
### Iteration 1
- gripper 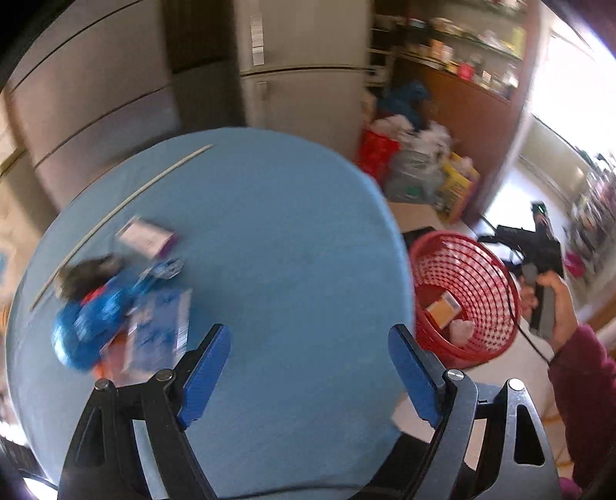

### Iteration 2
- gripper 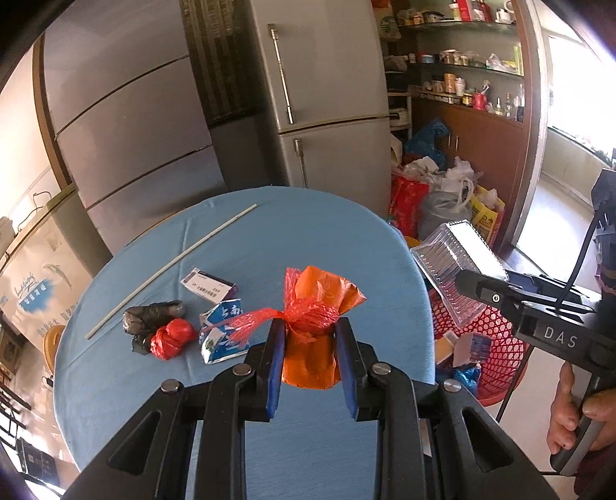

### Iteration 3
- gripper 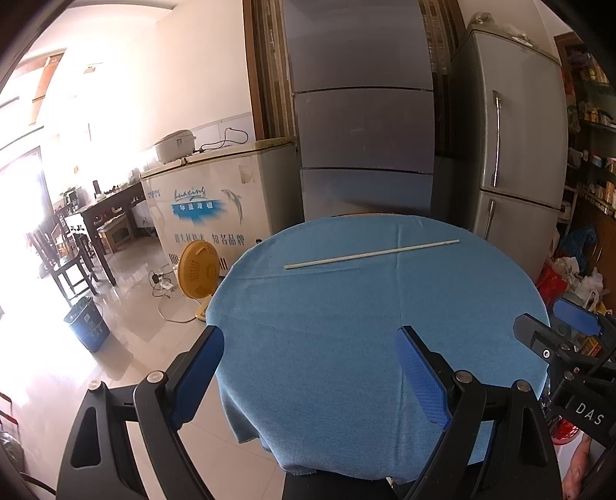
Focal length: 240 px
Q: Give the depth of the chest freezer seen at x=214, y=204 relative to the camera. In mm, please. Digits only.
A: 1290
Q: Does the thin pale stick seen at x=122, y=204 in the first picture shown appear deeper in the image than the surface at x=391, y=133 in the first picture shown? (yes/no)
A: no
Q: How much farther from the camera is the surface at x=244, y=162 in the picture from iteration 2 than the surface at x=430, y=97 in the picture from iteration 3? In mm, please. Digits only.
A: 744
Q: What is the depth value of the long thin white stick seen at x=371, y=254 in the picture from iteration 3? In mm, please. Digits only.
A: 643
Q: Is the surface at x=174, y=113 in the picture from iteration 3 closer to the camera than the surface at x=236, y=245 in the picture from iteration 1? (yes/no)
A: no
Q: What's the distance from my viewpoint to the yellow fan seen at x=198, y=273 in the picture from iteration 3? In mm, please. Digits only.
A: 1190
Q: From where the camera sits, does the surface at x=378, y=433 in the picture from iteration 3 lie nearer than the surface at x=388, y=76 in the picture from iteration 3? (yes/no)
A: yes
